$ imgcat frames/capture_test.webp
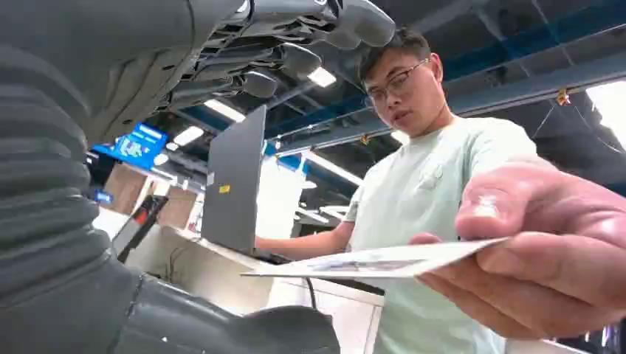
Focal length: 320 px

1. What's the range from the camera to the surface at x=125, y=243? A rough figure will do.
87 cm
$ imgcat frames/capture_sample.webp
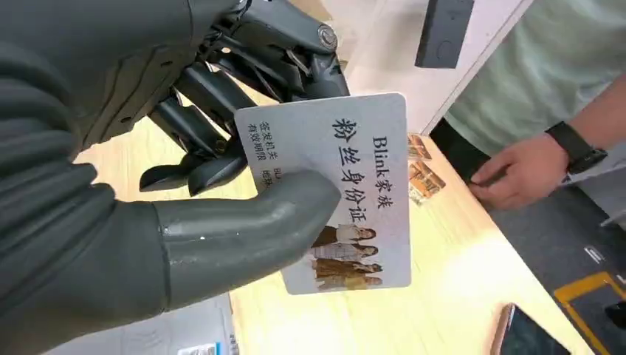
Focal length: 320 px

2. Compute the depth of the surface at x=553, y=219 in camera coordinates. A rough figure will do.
197 cm
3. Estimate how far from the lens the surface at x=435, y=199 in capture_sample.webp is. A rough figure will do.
42 cm
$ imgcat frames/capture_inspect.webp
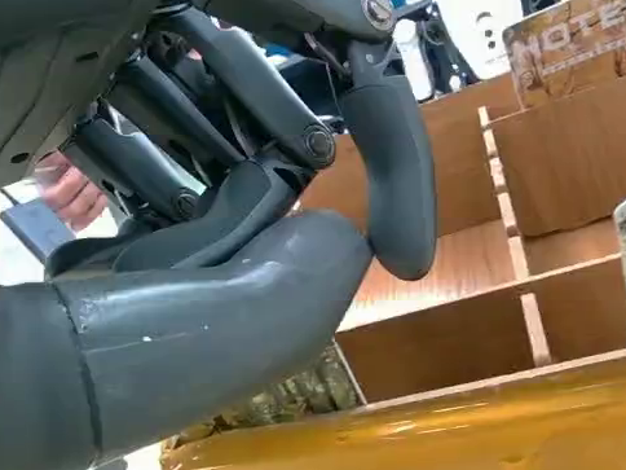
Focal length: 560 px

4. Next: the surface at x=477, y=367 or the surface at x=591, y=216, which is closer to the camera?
The surface at x=477, y=367
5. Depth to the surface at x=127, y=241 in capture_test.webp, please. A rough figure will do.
87 cm
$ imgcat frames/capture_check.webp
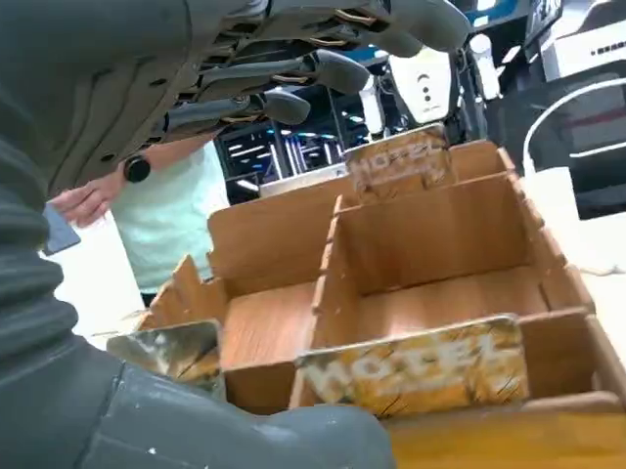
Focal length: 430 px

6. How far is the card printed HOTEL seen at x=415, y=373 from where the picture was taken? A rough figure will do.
10 cm
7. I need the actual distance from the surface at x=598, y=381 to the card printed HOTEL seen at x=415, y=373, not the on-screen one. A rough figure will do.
6 cm
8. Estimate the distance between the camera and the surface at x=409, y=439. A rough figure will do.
11 cm
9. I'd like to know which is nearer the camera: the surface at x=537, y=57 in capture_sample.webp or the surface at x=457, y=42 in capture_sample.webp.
The surface at x=457, y=42 in capture_sample.webp
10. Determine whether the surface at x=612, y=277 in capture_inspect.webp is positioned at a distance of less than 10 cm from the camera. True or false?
False
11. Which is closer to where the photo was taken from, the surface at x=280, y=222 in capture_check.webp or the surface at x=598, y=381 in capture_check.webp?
The surface at x=598, y=381 in capture_check.webp
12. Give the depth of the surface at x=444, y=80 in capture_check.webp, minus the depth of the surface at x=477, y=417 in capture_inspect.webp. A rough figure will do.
184 cm
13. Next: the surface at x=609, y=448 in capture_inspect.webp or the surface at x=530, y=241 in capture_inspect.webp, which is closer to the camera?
The surface at x=609, y=448 in capture_inspect.webp
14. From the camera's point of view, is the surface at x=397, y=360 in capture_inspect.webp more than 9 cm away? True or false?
True
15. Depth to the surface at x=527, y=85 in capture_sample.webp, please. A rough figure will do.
47 cm
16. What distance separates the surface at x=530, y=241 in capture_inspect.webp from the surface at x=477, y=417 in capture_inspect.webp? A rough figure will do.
12 cm
